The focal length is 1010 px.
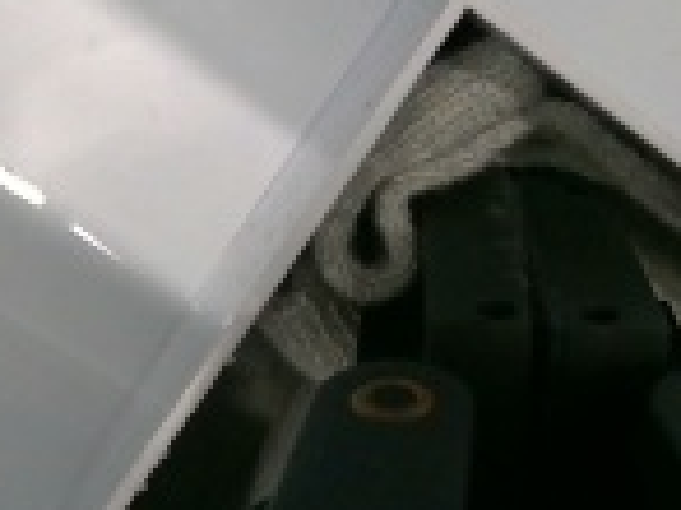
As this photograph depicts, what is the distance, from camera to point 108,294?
135 millimetres

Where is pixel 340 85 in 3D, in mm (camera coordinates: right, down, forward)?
(0, -21, 127)

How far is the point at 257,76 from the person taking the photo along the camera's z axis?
12.7 cm

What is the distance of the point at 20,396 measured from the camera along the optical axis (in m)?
0.132

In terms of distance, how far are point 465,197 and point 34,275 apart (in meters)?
0.067

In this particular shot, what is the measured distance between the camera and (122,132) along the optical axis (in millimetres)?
129

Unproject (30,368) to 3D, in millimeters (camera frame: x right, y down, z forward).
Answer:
(-40, 15, 136)

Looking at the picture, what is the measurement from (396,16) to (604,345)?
0.063 metres

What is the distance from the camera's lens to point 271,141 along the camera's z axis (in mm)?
129

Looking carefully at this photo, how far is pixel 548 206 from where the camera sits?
91mm

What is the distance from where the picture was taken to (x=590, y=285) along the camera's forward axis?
79 mm

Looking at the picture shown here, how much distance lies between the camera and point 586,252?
3.29 inches

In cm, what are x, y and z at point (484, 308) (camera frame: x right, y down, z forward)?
(1.1, 0.4, 7.7)

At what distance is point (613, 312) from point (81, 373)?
84 mm

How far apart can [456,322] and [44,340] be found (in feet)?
0.256

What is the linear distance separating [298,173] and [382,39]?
0.020 m

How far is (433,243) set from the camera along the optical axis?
0.279 feet
